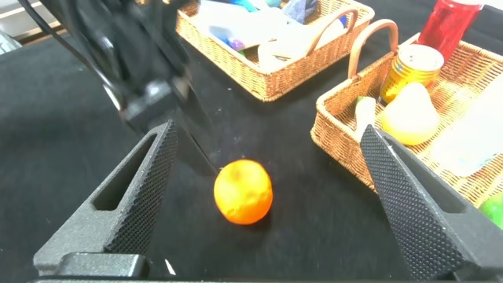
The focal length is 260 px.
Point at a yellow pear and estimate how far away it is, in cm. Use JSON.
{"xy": [409, 115], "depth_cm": 35.2}
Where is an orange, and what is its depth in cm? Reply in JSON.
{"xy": [244, 185], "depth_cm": 29.1}
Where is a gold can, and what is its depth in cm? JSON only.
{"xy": [418, 62], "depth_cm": 36.1}
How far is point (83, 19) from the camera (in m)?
0.197
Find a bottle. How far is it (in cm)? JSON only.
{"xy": [454, 12], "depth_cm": 35.6}
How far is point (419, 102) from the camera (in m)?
0.343
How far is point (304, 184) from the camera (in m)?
0.358
